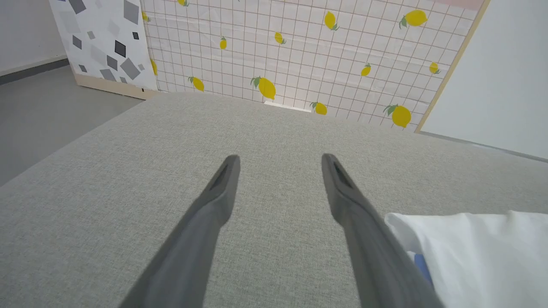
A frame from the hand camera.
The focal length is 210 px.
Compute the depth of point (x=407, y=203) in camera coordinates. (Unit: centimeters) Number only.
24.4

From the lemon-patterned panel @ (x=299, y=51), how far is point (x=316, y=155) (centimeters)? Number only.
64.8

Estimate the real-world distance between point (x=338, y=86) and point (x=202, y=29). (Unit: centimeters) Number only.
60.7

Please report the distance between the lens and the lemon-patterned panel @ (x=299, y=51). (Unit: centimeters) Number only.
82.2

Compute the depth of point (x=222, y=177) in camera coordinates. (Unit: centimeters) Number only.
9.2

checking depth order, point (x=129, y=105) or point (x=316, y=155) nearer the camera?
point (x=316, y=155)

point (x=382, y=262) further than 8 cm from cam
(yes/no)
No

